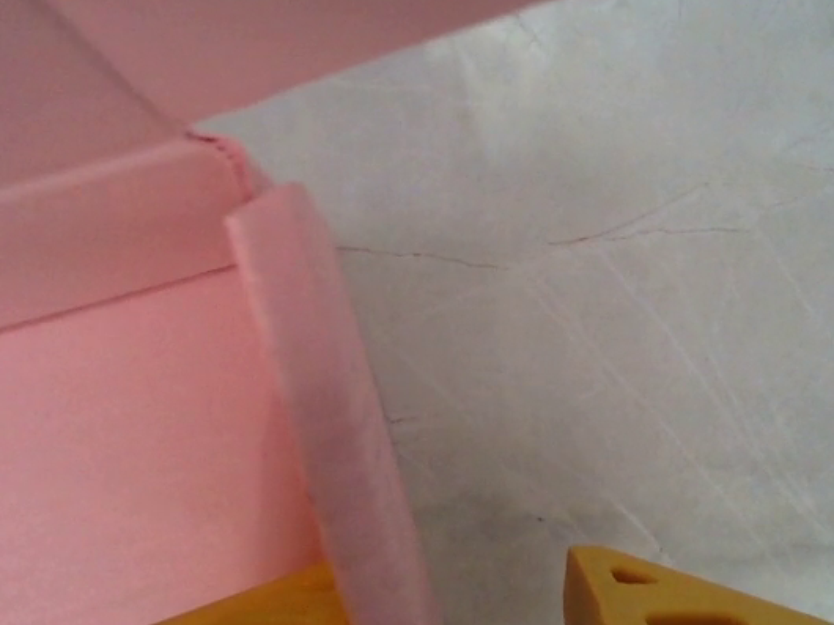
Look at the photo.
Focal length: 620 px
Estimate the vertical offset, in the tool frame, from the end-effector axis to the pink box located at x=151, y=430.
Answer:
up: 2.2cm
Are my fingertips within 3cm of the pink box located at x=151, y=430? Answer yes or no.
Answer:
no
